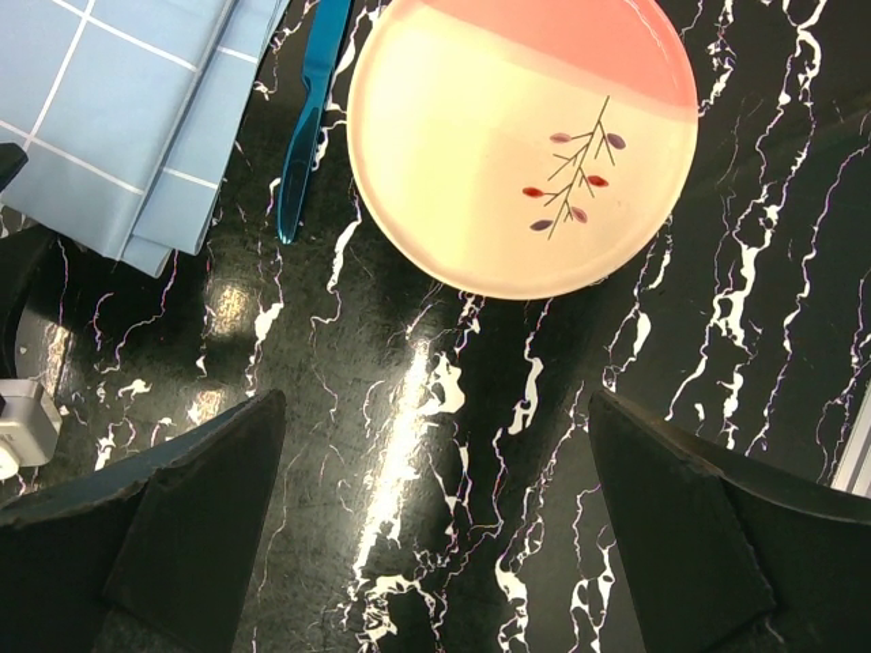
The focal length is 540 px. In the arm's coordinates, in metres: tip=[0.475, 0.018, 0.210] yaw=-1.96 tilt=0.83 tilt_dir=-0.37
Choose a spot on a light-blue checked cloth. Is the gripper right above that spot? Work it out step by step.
Light-blue checked cloth: at (125, 91)
Going straight down, the gripper lands at: (445, 350)
Offset right in the image ≈ -0.197 m
Offset up in the image ≈ 0.164 m
Image right, in the arm's axes = (cos(yaw), sin(yaw)) = (cos(-1.96), sin(-1.96)) = (-0.379, -0.925)
Image up, in the arm's axes = (-sin(yaw), cos(yaw)) = (0.925, -0.379)
Move = offset right × image right + offset up × image up = -0.197 × (-0.379, -0.925) + 0.164 × (0.925, -0.379) = (0.226, 0.120) m
Goal = tip + move = (0.475, 0.018) + (0.226, 0.120) = (0.701, 0.138) m
Length of the move = √(0.226² + 0.120²) = 0.256 m
Lined up (within 0.02 m)? 0.256 ≥ 0.02, so no
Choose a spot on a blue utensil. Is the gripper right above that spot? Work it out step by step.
Blue utensil: at (328, 55)
Going straight down, the gripper lands at: (445, 350)
Offset right in the image ≈ -0.072 m
Offset up in the image ≈ 0.186 m
Image right, in the arm's axes = (cos(yaw), sin(yaw)) = (cos(-1.96), sin(-1.96)) = (-0.379, -0.925)
Image up, in the arm's axes = (-sin(yaw), cos(yaw)) = (0.925, -0.379)
Move = offset right × image right + offset up × image up = -0.072 × (-0.379, -0.925) + 0.186 × (0.925, -0.379) = (0.199, -0.004) m
Goal = tip + move = (0.475, 0.018) + (0.199, -0.004) = (0.674, 0.014) m
Length of the move = √(0.199² + (-0.004)²) = 0.199 m
Lined up (within 0.02 m)? 0.199 ≥ 0.02, so no
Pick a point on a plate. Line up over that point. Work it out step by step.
Plate: at (521, 129)
Going straight down, the gripper lands at: (445, 350)
Offset right in the image ≈ 0.048 m
Offset up in the image ≈ 0.136 m
Image right, in the arm's axes = (cos(yaw), sin(yaw)) = (cos(-1.96), sin(-1.96)) = (-0.379, -0.925)
Image up, in the arm's axes = (-sin(yaw), cos(yaw)) = (0.925, -0.379)
Move = offset right × image right + offset up × image up = 0.048 × (-0.379, -0.925) + 0.136 × (0.925, -0.379) = (0.108, -0.096) m
Goal = tip + move = (0.475, 0.018) + (0.108, -0.096) = (0.583, -0.078) m
Length of the move = √(0.108² + (-0.096)²) = 0.144 m
Lined up to begin with (within 0.02 m)? 0.144 ≥ 0.02, so no
